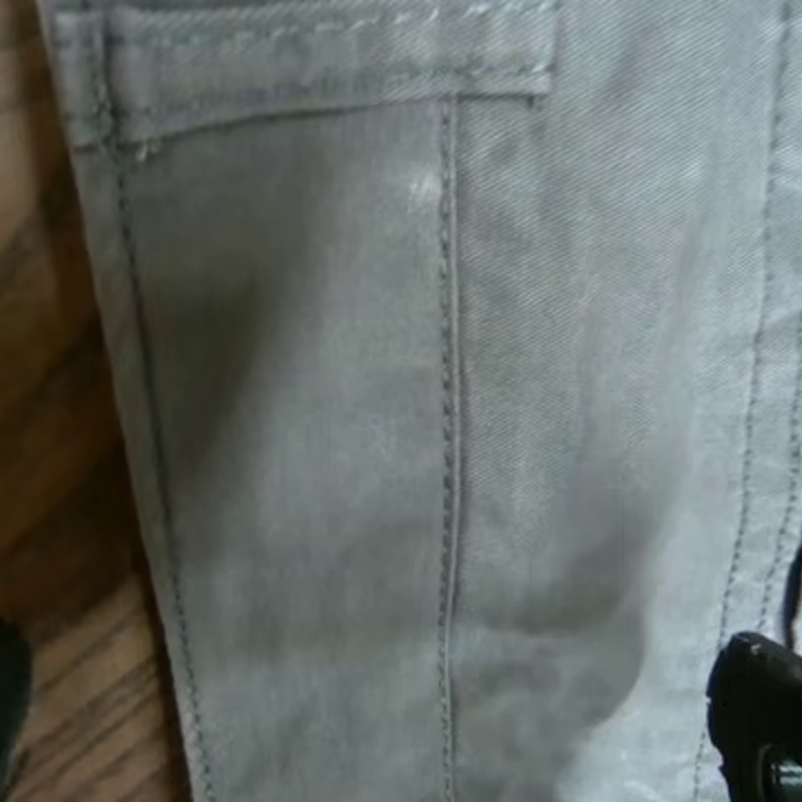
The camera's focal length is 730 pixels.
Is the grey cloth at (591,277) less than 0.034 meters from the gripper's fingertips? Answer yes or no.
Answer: No.
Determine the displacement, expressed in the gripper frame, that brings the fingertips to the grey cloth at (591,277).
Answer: 0.034 meters to the right; 0.040 meters up; 0.039 meters forward.
